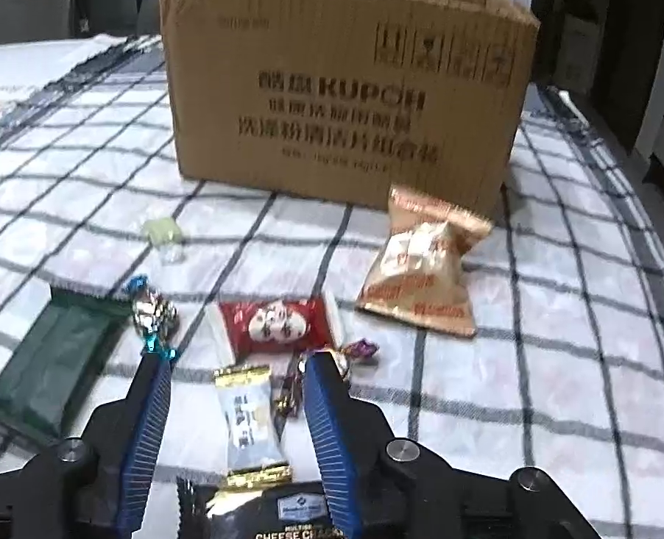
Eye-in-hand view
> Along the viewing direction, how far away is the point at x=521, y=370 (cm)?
I'd say 22.5 cm.
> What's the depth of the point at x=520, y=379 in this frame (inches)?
8.7 in, roughly.
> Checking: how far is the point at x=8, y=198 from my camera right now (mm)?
About 292 mm.
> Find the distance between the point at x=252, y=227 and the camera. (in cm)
The depth is 29.0 cm.
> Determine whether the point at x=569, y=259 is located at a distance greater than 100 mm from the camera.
yes
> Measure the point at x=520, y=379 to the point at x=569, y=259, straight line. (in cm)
approx 12.2 cm
